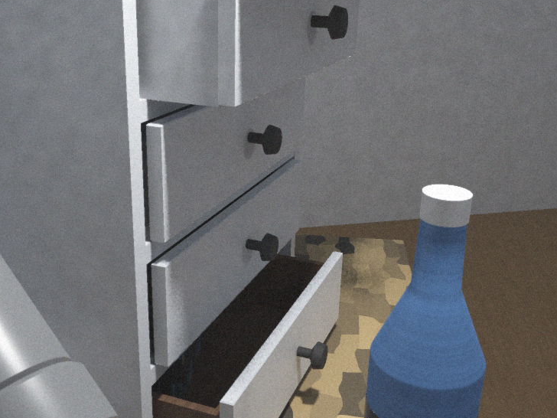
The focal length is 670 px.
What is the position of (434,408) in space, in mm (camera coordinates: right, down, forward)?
(98, 124, 418)

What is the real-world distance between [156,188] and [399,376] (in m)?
0.21

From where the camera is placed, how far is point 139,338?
0.51m

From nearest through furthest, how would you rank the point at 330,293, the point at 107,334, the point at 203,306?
the point at 107,334 < the point at 203,306 < the point at 330,293

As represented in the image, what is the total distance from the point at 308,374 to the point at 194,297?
0.782 feet

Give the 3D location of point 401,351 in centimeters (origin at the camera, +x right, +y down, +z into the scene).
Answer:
(7.7, 9.0, 42.3)

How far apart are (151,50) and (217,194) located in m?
0.16

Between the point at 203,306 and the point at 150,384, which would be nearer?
the point at 150,384

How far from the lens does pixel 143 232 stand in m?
0.49

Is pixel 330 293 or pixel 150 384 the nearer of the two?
pixel 150 384

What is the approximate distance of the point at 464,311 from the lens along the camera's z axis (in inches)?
16.66

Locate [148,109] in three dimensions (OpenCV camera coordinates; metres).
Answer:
(-0.091, -0.070, 0.469)

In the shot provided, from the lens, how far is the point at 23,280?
20.79 inches

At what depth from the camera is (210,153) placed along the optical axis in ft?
1.80

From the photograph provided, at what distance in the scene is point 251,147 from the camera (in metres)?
0.63

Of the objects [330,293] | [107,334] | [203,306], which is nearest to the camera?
[107,334]

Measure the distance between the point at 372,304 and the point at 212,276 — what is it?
372 mm

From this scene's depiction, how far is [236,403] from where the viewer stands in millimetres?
527

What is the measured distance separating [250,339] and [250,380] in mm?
223

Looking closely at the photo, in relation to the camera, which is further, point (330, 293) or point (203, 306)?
point (330, 293)

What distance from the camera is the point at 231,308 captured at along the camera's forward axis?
84.2cm

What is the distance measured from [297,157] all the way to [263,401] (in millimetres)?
314

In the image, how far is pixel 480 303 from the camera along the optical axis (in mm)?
2462
